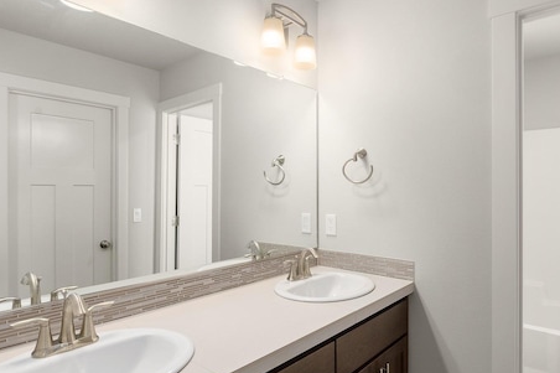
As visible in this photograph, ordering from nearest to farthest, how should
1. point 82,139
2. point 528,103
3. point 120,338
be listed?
point 120,338
point 82,139
point 528,103

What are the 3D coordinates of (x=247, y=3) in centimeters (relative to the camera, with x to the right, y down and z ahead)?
(-15, -86, 172)

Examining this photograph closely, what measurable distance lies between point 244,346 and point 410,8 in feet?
5.41

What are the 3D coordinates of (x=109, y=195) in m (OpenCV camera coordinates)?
(-0.60, 0.03, 1.30)

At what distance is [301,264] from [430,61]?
1140 mm

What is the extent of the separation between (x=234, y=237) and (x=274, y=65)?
90 cm

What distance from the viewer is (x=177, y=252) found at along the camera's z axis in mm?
1494

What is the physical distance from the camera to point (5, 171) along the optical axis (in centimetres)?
108

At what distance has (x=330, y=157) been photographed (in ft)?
6.55

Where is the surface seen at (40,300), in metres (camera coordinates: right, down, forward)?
(-0.71, 0.34, 1.10)

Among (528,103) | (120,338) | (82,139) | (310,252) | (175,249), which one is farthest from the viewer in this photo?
(528,103)

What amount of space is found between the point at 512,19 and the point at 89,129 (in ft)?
5.40

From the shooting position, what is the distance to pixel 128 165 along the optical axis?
1.36 meters

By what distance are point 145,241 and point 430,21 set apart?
1563 millimetres

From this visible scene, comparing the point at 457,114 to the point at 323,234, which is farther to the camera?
the point at 323,234

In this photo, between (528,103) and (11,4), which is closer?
(11,4)

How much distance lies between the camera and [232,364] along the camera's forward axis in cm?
89

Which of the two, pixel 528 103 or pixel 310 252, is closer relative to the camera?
pixel 310 252

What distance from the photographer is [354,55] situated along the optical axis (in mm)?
1903

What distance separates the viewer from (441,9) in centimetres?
159

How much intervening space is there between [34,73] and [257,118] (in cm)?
95

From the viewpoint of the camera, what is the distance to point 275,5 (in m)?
1.78

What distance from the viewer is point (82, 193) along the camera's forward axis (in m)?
1.24
